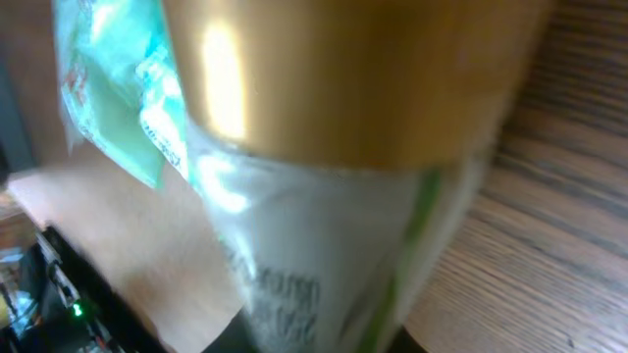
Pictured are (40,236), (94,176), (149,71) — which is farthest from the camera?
(40,236)

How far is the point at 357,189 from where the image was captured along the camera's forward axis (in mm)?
78

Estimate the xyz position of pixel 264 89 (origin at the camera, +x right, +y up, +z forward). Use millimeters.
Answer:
(-12, 23, 84)

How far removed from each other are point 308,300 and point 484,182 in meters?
0.065

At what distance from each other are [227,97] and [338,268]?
56mm

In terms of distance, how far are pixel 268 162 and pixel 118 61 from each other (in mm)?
103

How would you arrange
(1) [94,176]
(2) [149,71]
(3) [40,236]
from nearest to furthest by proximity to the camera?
1. (2) [149,71]
2. (1) [94,176]
3. (3) [40,236]

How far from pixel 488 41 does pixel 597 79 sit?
0.025 metres

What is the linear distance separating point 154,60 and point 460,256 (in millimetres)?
131

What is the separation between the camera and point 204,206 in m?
0.198

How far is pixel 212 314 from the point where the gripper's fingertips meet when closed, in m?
0.182

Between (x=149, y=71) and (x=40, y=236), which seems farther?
(x=40, y=236)

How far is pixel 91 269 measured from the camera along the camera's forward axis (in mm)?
438

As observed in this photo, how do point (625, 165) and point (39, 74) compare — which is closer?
point (625, 165)

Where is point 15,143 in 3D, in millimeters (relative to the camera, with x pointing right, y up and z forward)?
(-385, 42, 411)

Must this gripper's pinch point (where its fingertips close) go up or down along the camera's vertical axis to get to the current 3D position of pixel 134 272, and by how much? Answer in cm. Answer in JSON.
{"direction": "down", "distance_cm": 6.5}

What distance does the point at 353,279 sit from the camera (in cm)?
6.5

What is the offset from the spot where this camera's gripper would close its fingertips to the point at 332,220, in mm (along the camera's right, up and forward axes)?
(5, 25, -23)

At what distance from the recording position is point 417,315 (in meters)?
0.124

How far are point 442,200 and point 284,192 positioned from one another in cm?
4.6

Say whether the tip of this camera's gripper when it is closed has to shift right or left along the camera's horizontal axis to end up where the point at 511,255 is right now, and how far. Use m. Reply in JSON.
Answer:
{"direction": "right", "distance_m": 0.061}

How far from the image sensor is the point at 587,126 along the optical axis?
0.247 ft

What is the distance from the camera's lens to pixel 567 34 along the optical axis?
0.072m

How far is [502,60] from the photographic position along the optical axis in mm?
77

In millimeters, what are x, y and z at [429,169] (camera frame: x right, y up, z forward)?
(32, 2, 86)

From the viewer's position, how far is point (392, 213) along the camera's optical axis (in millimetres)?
80

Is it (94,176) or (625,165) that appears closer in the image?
(625,165)
